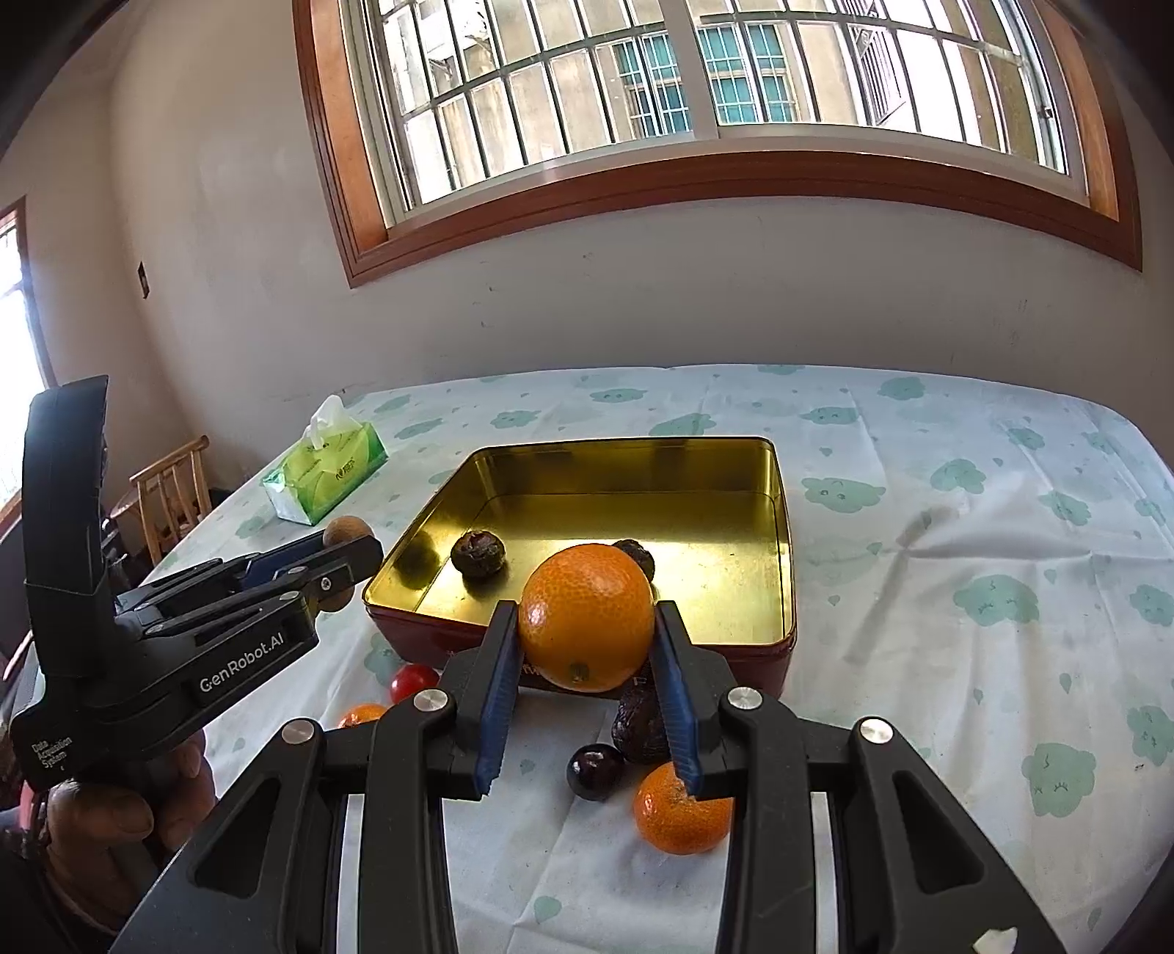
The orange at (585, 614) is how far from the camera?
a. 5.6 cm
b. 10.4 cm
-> b.
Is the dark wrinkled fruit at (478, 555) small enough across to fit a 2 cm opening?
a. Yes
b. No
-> b.
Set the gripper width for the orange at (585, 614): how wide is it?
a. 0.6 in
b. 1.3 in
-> b.
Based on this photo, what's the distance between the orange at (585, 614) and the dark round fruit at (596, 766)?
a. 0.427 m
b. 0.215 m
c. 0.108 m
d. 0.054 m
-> c.
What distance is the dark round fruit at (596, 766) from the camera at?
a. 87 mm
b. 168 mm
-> b.
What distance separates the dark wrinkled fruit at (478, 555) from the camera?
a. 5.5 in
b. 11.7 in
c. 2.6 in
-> b.
